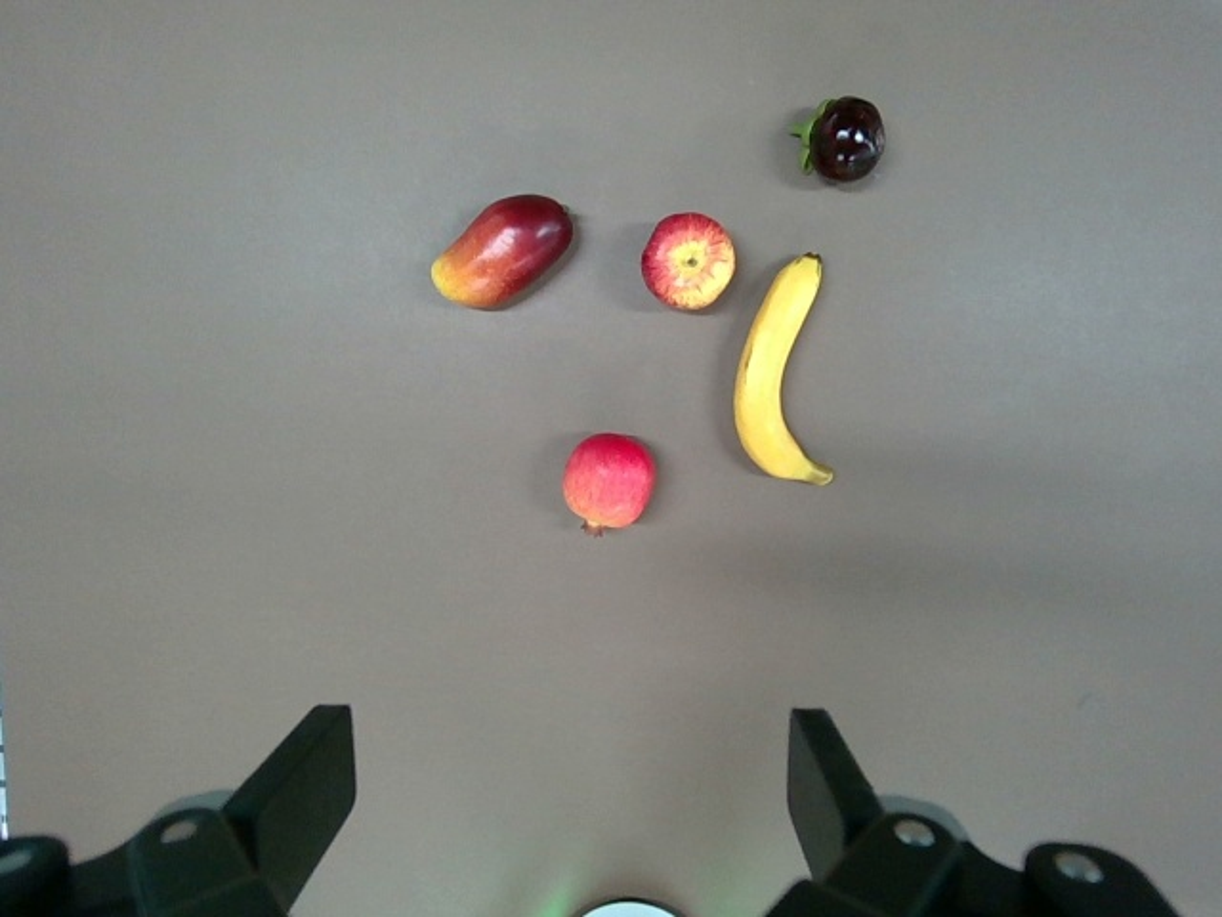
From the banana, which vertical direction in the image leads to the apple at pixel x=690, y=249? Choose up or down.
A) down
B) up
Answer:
B
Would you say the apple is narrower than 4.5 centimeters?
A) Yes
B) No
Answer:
B
